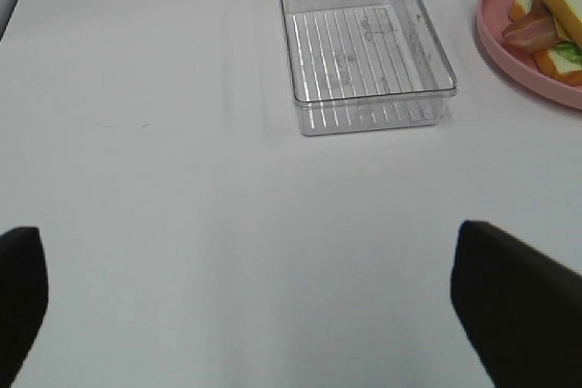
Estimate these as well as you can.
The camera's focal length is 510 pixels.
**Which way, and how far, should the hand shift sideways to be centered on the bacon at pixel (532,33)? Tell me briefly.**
262 mm to the right or so.

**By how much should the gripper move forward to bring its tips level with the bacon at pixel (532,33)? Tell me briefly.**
359 mm or so.

